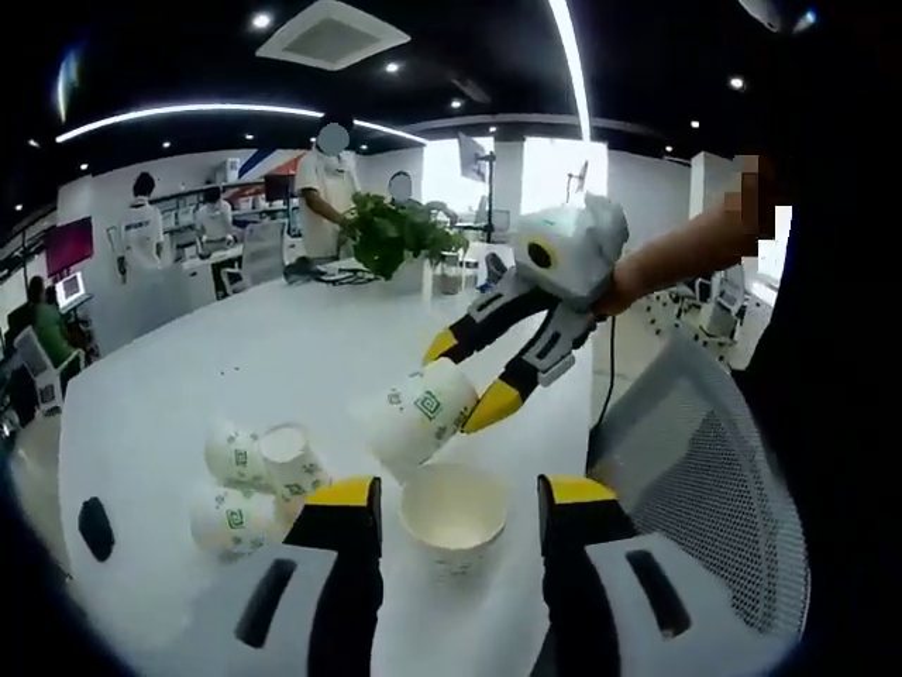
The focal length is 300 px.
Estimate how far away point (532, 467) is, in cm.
31.6
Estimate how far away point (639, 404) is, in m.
0.32
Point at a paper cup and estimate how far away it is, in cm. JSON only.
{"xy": [413, 419], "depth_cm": 19.0}
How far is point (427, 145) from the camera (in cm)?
523.5
